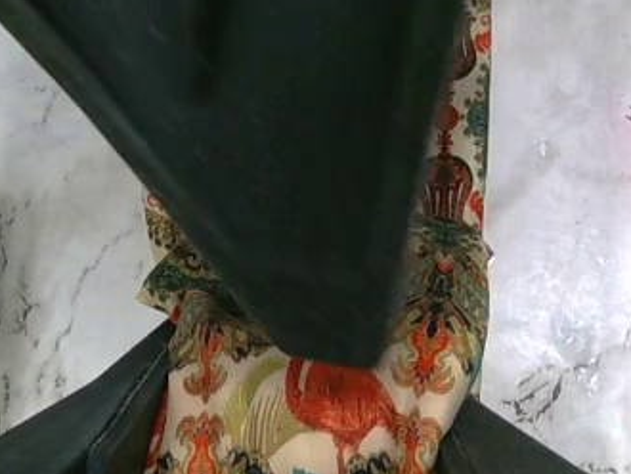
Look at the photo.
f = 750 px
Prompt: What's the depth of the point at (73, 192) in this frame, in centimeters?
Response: Somewhere near 17 cm.

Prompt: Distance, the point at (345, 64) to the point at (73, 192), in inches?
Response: It comes to 4 in.

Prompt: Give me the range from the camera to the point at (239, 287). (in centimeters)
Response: About 8 cm from the camera.

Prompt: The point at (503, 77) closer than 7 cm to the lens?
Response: No

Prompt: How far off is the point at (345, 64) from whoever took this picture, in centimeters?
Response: The depth is 7 cm.

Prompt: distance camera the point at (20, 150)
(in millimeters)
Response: Roughly 169 mm from the viewpoint.

